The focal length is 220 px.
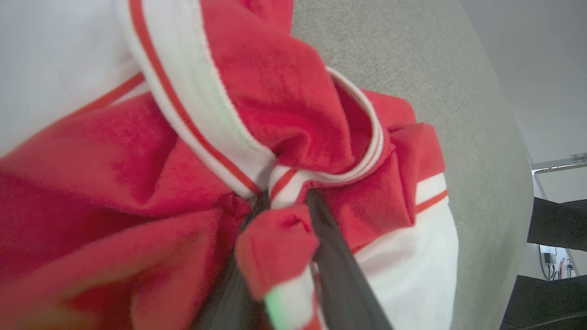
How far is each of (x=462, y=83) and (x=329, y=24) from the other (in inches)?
6.78

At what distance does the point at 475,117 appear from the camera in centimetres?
22.4

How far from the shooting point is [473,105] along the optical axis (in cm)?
22.7

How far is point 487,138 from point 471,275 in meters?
0.148

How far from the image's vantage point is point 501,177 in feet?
0.809

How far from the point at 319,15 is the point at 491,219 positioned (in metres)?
0.244

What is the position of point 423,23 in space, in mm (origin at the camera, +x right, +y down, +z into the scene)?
(116, -135, 194)

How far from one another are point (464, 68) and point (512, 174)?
155 millimetres

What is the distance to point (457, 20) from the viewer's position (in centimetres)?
25.1

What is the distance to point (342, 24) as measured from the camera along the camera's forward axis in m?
0.135

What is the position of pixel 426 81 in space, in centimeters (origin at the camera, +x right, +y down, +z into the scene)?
(10.6, -7.4, 17.6)

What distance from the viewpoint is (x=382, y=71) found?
14.6 centimetres

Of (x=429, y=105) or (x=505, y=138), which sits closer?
(x=429, y=105)

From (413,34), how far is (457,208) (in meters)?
0.146

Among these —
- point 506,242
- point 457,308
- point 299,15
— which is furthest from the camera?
point 506,242

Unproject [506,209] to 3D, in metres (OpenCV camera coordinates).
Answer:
(0.240, 0.040, 0.243)

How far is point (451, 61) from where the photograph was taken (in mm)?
213

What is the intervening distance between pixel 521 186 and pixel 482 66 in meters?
0.171

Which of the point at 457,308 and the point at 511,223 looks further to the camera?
the point at 511,223

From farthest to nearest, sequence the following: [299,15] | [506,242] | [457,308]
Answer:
[506,242] > [457,308] > [299,15]

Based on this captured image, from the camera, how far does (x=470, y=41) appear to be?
0.262 m

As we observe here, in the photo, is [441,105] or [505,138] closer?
[441,105]

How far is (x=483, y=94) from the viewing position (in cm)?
25.1
